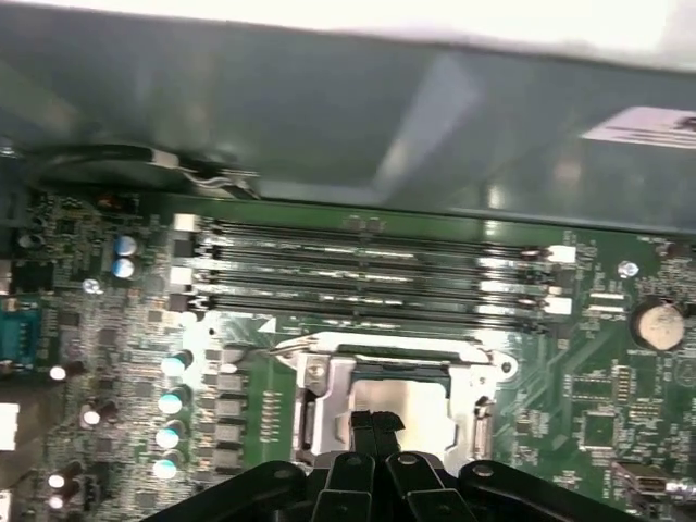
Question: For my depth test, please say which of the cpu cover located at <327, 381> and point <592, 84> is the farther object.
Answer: The cpu cover located at <327, 381>

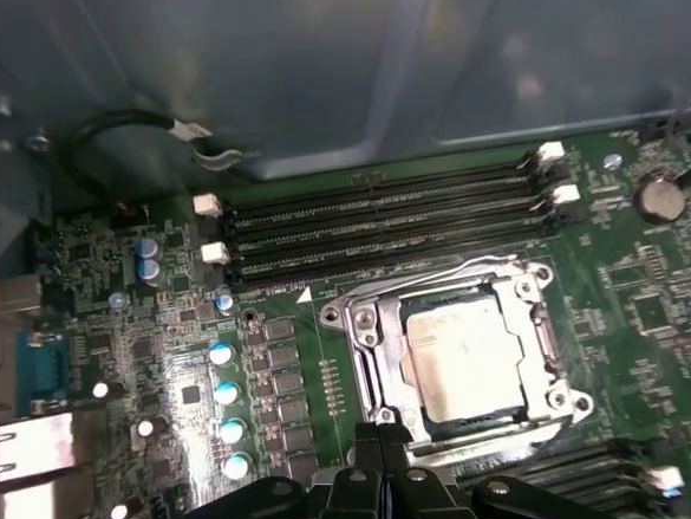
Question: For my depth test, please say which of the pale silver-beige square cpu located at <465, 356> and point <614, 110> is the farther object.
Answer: Point <614, 110>

